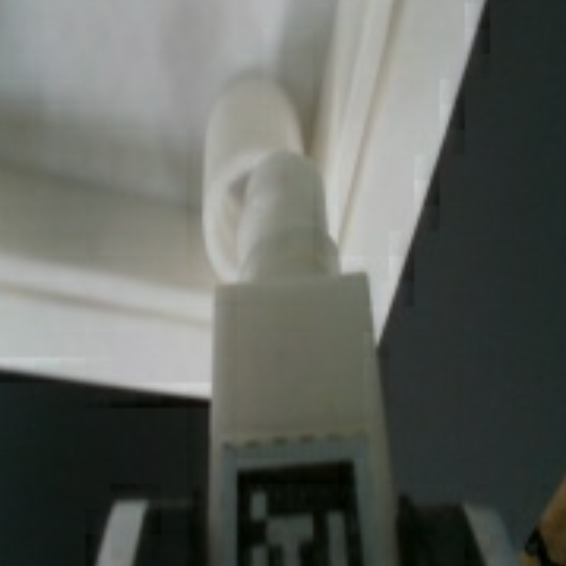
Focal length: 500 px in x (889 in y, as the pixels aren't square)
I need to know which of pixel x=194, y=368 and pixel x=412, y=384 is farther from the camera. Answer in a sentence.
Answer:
When pixel x=194, y=368 and pixel x=412, y=384 are compared by camera distance, the farther is pixel x=412, y=384.
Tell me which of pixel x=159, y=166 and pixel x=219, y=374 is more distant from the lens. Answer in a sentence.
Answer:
Looking at pixel x=159, y=166 and pixel x=219, y=374, the one further back is pixel x=159, y=166.
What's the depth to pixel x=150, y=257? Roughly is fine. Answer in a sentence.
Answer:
Along the camera's viewing axis, pixel x=150, y=257 is 17 centimeters out.
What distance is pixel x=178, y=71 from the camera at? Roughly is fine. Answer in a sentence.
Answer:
The camera is separated from pixel x=178, y=71 by 16 centimeters.
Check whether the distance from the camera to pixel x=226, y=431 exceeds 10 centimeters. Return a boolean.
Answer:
false
